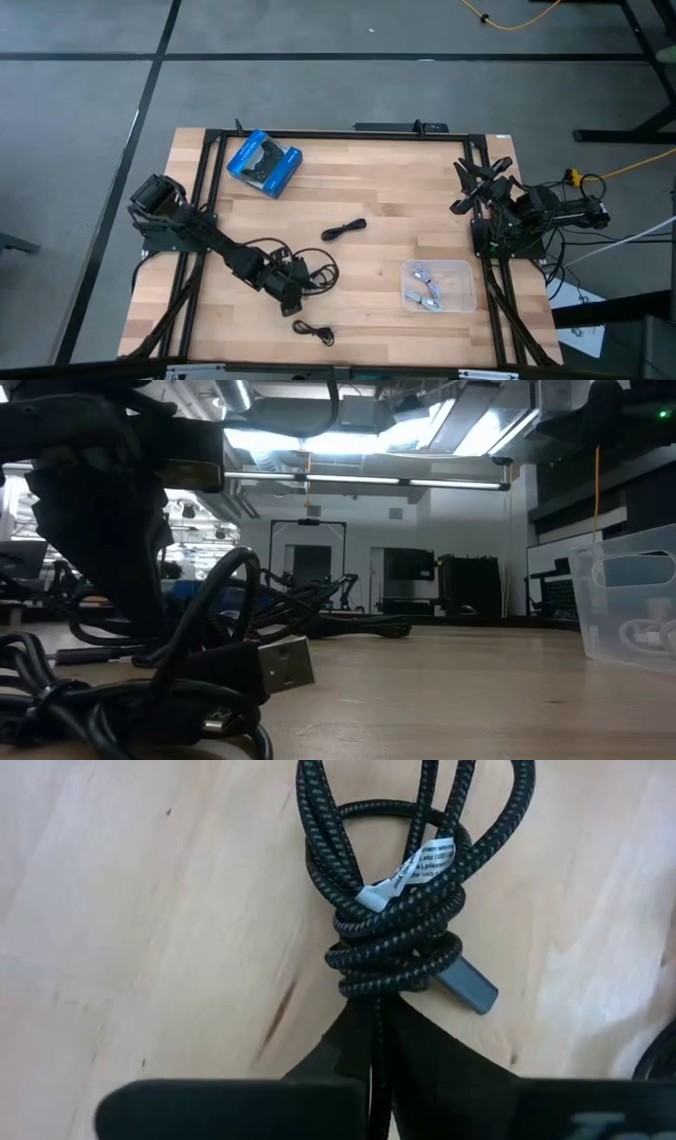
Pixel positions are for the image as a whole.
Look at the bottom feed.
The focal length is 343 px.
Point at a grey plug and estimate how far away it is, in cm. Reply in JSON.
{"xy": [471, 988], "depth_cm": 13.1}
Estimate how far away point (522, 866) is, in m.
0.153
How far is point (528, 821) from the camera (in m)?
0.155
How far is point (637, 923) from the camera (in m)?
0.159
